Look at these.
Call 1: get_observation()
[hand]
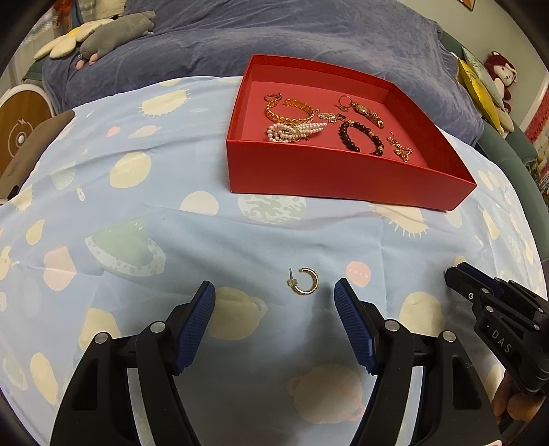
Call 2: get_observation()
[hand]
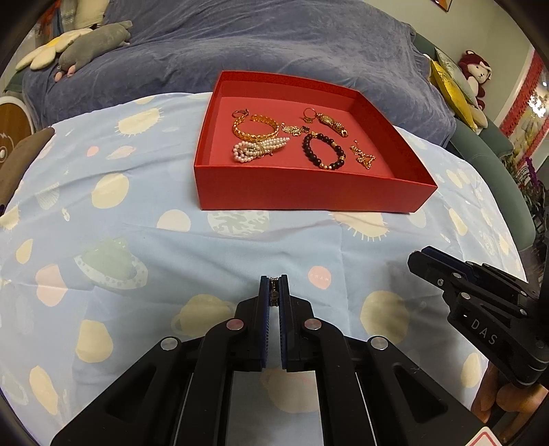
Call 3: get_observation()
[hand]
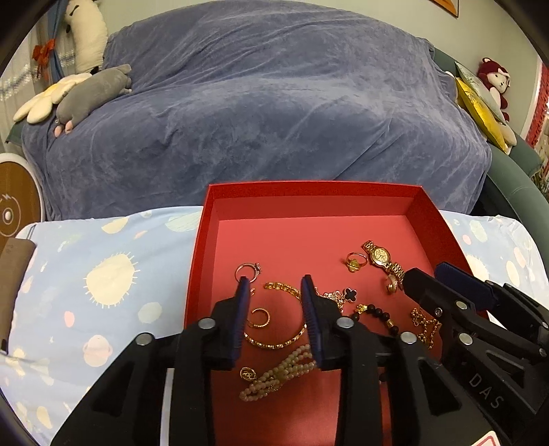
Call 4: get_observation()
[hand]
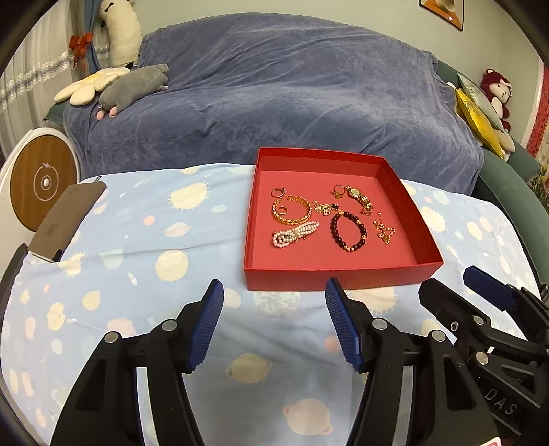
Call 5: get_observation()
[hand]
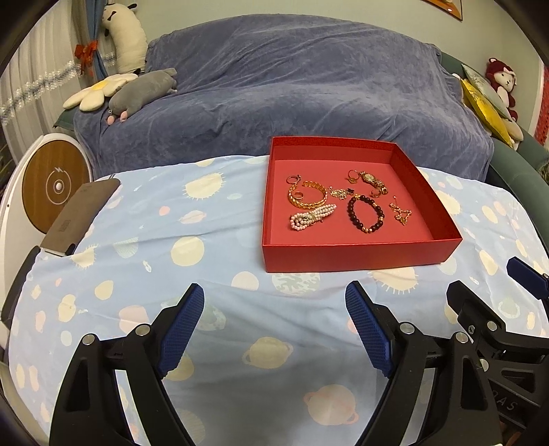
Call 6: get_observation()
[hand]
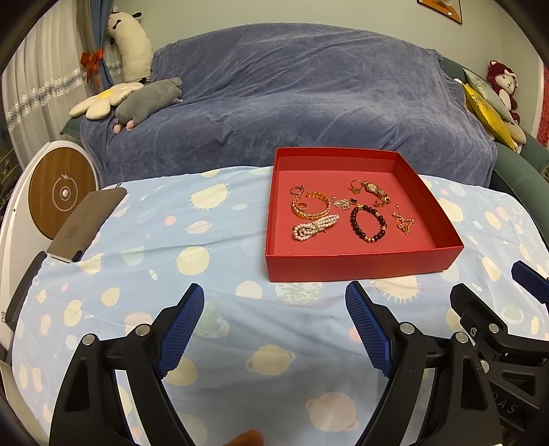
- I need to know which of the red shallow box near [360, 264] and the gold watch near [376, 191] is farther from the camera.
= gold watch
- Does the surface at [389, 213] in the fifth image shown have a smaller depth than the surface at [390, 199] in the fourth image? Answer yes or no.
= Yes
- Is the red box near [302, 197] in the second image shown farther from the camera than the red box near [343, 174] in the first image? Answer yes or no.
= Yes
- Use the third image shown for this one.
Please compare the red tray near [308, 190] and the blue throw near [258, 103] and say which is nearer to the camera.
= red tray
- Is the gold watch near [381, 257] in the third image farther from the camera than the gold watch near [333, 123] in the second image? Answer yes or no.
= No
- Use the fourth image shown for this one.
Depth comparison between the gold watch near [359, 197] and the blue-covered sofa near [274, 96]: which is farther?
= blue-covered sofa
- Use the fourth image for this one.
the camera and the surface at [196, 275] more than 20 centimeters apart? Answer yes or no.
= Yes
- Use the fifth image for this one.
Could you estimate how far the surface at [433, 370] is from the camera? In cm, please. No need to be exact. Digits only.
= 14
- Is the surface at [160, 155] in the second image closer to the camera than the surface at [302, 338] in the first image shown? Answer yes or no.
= No
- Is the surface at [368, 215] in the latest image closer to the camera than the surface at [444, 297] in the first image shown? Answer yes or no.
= No
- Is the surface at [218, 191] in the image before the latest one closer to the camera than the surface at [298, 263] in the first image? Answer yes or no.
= No
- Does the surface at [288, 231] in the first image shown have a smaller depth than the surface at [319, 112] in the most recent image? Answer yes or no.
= Yes
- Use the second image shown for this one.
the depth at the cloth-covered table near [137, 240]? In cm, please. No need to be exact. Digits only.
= 14
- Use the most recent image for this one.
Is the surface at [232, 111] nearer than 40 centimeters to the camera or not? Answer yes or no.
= No
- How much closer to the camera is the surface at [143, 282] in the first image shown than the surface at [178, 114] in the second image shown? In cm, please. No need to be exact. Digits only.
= 13
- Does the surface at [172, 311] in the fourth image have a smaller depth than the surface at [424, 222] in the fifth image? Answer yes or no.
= Yes
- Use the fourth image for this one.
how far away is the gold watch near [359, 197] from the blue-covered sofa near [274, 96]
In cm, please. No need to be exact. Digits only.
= 63
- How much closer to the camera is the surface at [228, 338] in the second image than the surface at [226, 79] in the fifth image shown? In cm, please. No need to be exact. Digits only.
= 84
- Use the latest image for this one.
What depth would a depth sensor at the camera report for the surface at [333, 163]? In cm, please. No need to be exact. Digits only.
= 37
